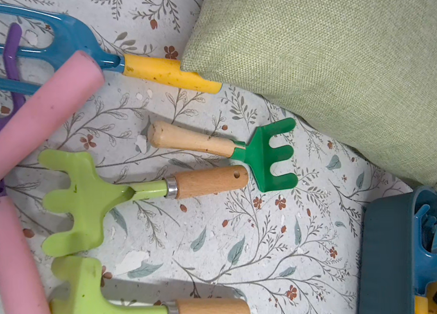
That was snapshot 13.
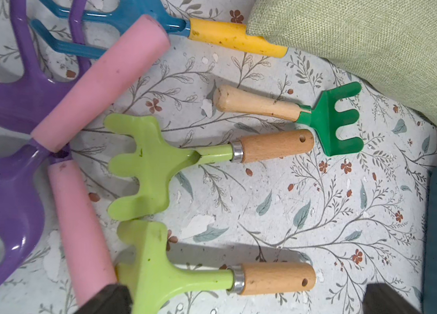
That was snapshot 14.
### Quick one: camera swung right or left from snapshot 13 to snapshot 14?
left

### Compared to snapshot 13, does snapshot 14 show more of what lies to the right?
no

